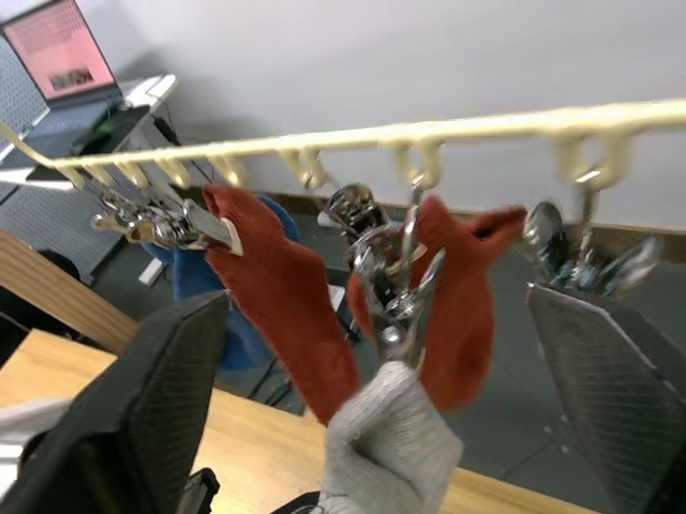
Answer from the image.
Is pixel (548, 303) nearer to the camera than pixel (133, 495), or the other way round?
Between pixel (133, 495) and pixel (548, 303), the one closer to the camera is pixel (133, 495).
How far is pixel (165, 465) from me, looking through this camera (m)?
The depth of pixel (165, 465) is 0.071 metres.
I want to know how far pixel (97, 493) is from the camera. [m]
Pixel (97, 493) lies at roughly 0.061 metres from the camera.
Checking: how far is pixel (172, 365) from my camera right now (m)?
In camera coordinates, pixel (172, 365) has a depth of 0.073 metres.
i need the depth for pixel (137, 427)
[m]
Pixel (137, 427) sits 0.063 metres from the camera.
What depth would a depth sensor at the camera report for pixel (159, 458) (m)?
The distance between the lens and pixel (159, 458) is 0.069 metres.
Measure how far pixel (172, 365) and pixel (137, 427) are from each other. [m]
The estimated distance from pixel (137, 427) to pixel (172, 365) is 0.012 metres.
